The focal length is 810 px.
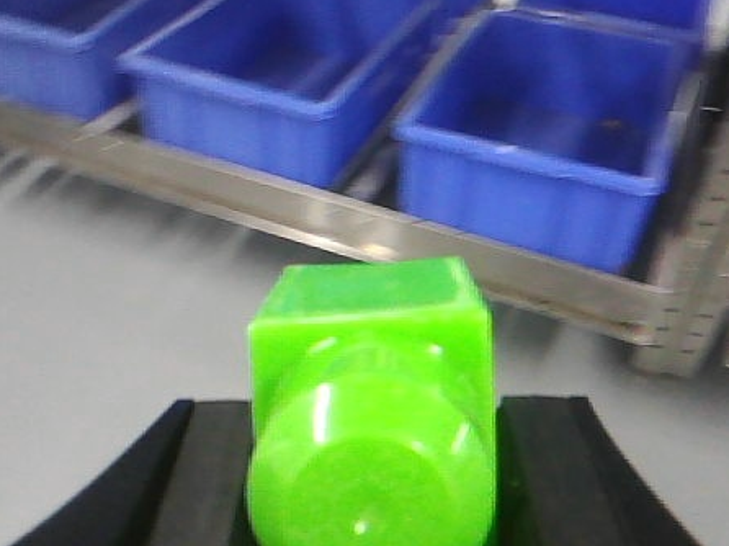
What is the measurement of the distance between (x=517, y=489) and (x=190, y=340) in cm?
144.6

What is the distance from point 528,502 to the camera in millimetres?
95

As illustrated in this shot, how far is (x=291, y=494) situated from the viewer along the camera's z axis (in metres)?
0.093

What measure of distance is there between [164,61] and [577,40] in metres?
0.688

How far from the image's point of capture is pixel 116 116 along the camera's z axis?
1349 millimetres

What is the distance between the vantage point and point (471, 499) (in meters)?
0.095

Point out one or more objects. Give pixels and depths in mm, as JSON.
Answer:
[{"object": "green block", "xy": [375, 389], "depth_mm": 96}]

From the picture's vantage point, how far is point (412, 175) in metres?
1.119

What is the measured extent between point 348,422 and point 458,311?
0.91 inches

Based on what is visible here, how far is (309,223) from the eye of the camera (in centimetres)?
125.5

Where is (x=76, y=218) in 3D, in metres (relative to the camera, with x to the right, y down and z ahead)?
(-0.613, -0.117, 1.719)

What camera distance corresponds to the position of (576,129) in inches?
55.70

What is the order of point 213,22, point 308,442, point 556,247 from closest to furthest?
point 308,442 < point 556,247 < point 213,22

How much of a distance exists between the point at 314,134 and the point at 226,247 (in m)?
0.566

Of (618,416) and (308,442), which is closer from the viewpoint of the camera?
(308,442)

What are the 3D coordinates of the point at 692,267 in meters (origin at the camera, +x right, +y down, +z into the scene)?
(0.483, -0.009, 1.196)

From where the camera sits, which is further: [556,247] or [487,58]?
[487,58]

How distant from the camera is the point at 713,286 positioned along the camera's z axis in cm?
121.7
